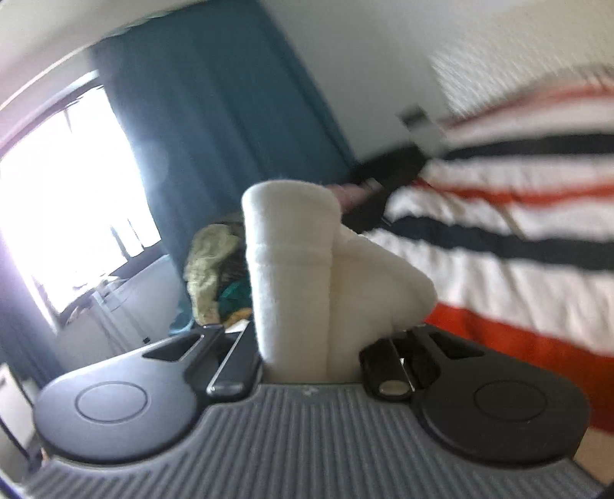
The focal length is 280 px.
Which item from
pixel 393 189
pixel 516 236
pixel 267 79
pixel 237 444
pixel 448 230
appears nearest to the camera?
pixel 237 444

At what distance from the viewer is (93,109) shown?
4.720ft

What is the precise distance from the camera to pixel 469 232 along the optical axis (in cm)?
48.0

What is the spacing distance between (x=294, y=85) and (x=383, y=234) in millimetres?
1603

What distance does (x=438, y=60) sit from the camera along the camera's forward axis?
0.97 meters

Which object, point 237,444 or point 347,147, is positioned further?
point 347,147

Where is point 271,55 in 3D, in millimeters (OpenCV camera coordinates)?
(-295, -1319, 1749)

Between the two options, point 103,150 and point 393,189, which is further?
point 103,150

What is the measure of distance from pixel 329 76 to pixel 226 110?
714 millimetres

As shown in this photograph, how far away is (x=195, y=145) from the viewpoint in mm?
1576

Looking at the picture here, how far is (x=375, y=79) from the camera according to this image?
1406 millimetres

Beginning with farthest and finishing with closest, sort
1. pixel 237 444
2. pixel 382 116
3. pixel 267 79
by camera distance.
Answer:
pixel 267 79, pixel 382 116, pixel 237 444

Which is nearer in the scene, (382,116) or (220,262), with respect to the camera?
(220,262)

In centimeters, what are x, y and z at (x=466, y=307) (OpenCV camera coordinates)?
(20.8, 9.4, 33.9)

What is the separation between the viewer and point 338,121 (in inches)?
75.38

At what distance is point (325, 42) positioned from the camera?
4.963 feet

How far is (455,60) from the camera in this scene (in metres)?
0.90

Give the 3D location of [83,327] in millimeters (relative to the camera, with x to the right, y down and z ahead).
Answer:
(-1458, 577, 1325)

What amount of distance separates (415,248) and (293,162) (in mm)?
1421

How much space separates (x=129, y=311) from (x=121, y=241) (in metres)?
0.48

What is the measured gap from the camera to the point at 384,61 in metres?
1.27

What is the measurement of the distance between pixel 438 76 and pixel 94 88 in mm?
2212

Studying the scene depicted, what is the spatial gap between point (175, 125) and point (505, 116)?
1.70 meters
